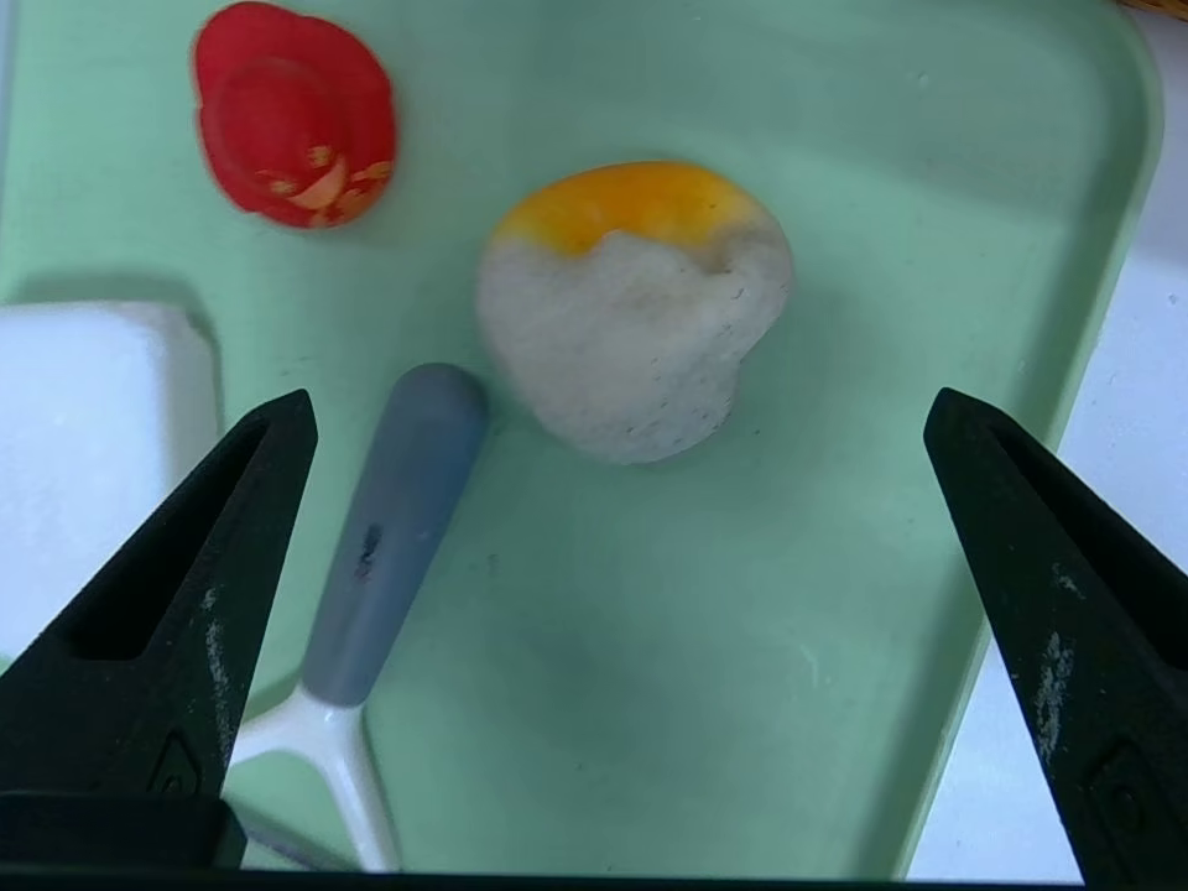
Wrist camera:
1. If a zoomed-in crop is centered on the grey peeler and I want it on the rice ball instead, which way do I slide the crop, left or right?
Right.
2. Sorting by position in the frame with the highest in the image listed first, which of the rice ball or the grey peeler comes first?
The rice ball.
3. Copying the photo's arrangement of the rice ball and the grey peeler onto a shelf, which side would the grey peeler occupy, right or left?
Left.
